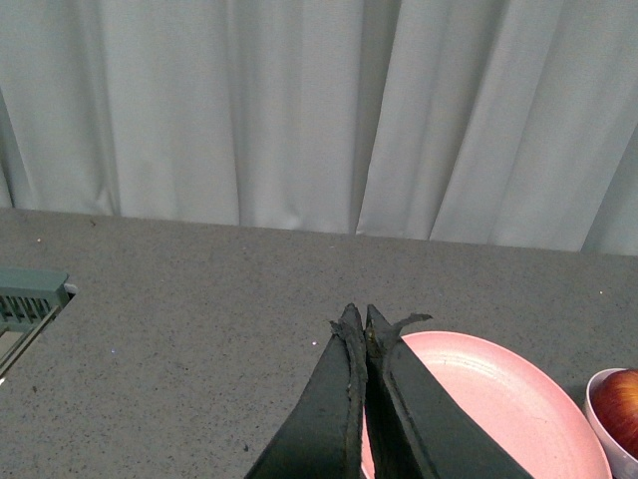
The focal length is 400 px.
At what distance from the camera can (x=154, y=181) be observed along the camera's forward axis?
651 millimetres

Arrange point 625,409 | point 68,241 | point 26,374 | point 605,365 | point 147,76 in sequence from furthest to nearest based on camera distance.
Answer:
point 68,241, point 147,76, point 605,365, point 26,374, point 625,409

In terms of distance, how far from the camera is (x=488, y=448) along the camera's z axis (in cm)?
5.9

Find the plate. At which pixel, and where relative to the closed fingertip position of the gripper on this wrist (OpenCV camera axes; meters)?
(499, 398), offset (0.180, 0.142, 0.313)

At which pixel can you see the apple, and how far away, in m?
[624,404], 0.356 m

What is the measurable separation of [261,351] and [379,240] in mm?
301

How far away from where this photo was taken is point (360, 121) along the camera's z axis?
59.4 cm

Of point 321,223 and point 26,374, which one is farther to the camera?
point 321,223

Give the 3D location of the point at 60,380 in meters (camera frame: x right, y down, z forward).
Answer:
(-0.267, 0.140, 0.408)

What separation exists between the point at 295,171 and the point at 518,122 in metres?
0.332

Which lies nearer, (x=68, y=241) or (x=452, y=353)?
(x=452, y=353)

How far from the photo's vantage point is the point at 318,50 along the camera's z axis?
1.739 ft

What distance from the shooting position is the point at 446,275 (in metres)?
0.601

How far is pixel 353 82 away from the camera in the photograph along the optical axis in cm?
55.1

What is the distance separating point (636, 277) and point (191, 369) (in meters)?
0.689

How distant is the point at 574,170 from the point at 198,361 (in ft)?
1.986

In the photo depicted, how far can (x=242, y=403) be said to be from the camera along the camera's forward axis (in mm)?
397

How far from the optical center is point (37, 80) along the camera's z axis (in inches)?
22.29

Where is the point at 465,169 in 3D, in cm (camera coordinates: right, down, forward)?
(22.2, -11.6, 60.0)
